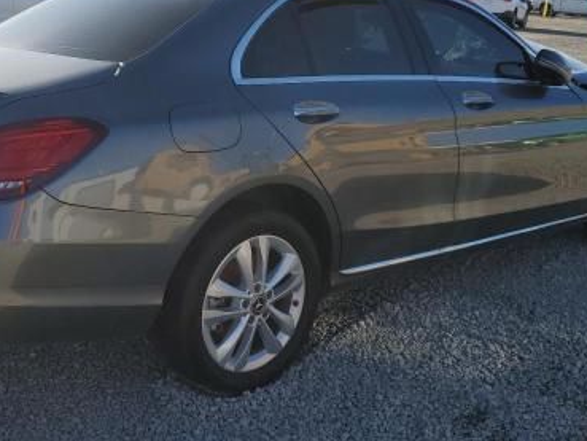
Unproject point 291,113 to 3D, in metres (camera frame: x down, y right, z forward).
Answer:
(-0.41, -0.01, 3.12)

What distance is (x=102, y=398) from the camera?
311cm

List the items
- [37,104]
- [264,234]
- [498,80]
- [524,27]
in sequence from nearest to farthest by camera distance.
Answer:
1. [37,104]
2. [264,234]
3. [498,80]
4. [524,27]

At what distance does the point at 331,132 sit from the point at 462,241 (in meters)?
1.18

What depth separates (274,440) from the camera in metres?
2.97

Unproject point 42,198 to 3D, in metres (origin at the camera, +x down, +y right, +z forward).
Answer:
(-0.07, -0.79, 2.48)

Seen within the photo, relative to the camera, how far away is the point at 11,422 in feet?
9.52

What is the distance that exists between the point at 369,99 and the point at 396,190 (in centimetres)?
43

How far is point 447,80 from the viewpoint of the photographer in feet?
12.9

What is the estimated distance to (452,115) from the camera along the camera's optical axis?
3.85 meters

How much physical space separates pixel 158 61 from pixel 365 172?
1.04m

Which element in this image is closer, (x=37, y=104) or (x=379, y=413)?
(x=37, y=104)

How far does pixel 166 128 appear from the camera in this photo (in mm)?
2715

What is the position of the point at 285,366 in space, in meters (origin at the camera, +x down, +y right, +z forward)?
(0.60, -0.04, 3.37)

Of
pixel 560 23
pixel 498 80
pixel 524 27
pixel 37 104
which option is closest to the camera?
pixel 37 104

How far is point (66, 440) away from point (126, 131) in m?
1.11

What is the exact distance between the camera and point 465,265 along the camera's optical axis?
15.8ft

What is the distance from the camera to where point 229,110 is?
2.92m

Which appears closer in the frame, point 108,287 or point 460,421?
point 108,287

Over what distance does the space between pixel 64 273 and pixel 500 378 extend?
6.43 ft

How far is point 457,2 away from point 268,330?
6.65 ft

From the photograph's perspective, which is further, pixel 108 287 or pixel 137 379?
pixel 137 379

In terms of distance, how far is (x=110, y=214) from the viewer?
2.61 m
